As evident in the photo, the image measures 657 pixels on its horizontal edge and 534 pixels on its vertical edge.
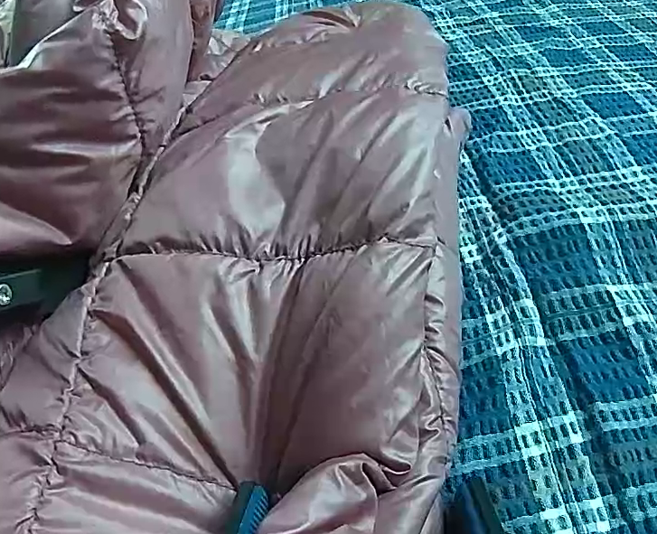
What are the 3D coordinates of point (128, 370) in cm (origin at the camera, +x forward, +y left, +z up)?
(12.1, 4.6, -2.2)

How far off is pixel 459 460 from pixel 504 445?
0.035ft

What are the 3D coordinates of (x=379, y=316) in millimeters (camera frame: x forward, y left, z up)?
(115, -10, -10)

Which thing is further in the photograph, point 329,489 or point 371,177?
point 371,177

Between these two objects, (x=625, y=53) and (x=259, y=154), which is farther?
(x=625, y=53)

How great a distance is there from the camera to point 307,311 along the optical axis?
12.2 centimetres

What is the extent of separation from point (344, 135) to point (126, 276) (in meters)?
0.067

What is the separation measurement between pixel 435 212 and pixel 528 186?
62 millimetres

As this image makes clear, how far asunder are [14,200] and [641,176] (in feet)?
0.629

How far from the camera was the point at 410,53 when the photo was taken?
178 mm

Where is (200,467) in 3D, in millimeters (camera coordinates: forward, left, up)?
(111, 28, -42)

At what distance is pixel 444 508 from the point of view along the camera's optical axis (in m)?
0.105

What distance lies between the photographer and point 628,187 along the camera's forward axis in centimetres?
16.7

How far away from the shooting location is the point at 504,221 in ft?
0.541

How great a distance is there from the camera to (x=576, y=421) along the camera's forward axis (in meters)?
0.113

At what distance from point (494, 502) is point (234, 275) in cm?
7.7

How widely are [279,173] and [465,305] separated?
60 mm

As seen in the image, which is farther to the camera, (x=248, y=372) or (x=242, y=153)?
(x=242, y=153)

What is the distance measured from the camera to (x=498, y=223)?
16.5 cm

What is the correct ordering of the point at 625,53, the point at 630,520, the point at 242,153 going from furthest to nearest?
the point at 625,53, the point at 242,153, the point at 630,520

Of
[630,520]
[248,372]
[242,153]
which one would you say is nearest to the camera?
[630,520]

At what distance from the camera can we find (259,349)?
0.122 m

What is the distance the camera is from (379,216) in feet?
0.426
